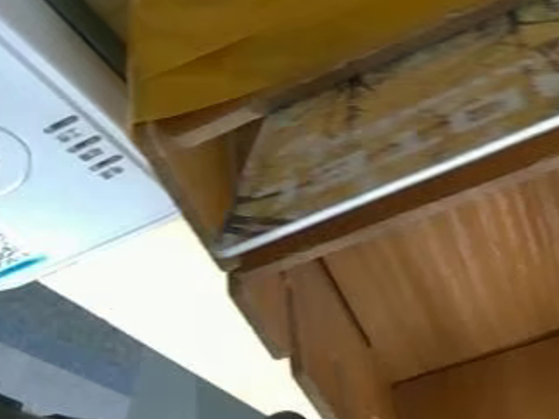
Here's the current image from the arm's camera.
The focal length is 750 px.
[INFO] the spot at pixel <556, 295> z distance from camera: 209 mm
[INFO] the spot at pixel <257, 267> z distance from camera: 156 mm
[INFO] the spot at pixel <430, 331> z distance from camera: 219 mm
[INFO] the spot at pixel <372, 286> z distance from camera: 210 mm
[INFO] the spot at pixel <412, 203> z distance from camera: 143 mm
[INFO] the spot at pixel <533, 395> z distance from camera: 209 mm
